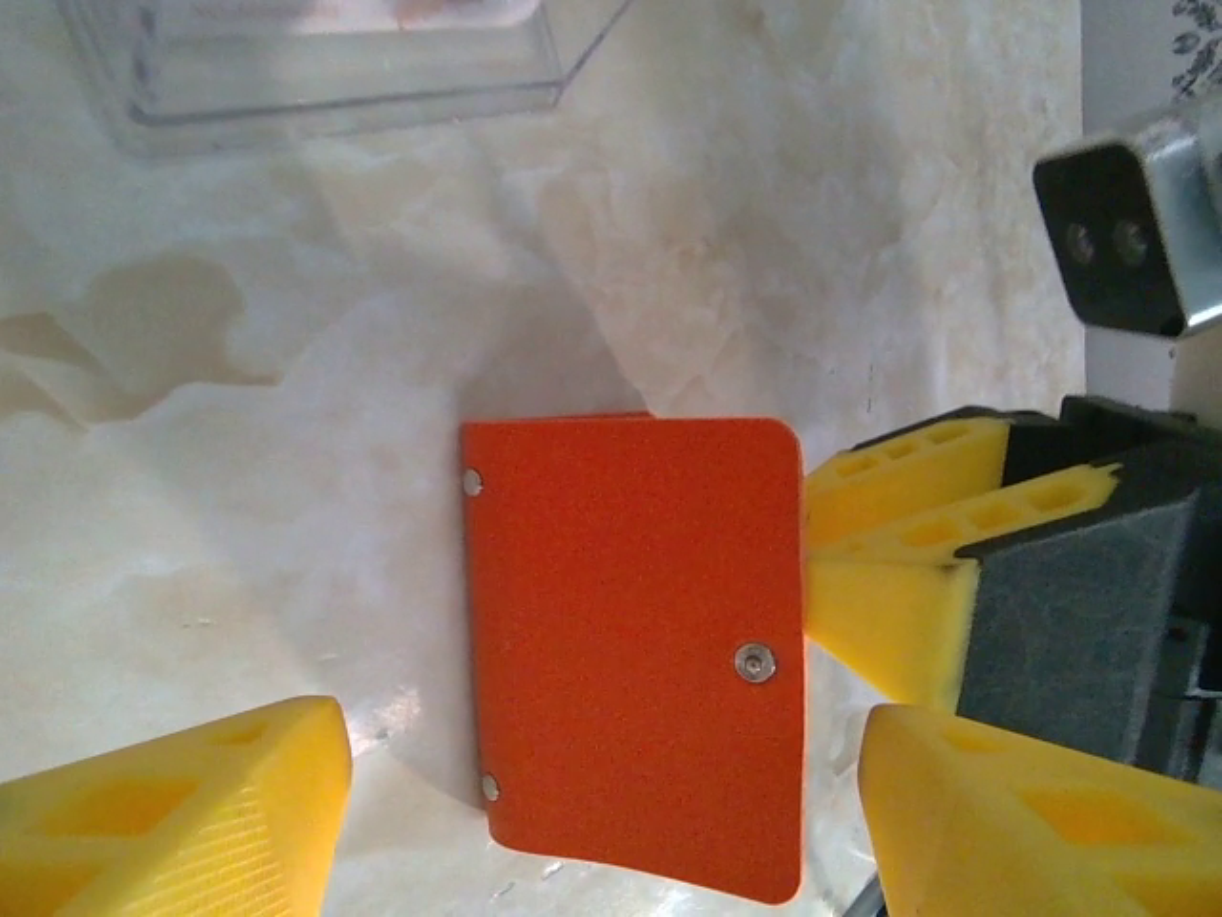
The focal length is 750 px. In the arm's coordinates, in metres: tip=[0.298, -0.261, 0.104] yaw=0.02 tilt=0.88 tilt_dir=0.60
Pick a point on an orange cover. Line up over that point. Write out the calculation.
Orange cover: at (634, 543)
Where the gripper would land: (302, 621)
Gap right in the image: about 0.049 m
Gap up in the image: about 0.017 m
Image right, in the arm's axes = (cos(yaw), sin(yaw)) = (cos(0.02), sin(0.02)) = (1.000, 0.020)
Image up, in the arm's axes = (-sin(yaw), cos(yaw)) = (-0.020, 1.000)
Move = gap right * image right + gap up * image up = 0.049 * (1.000, 0.020) + 0.017 * (-0.020, 1.000) = (0.049, 0.018) m
New position = tip + move = (0.298, -0.261) + (0.049, 0.018) = (0.347, -0.243) m
Distance to move = sqrt(0.049^2 + 0.018^2) = 0.052 m
Lined up to begin with (within 0.02 m)? 0.052 >= 0.02, so no
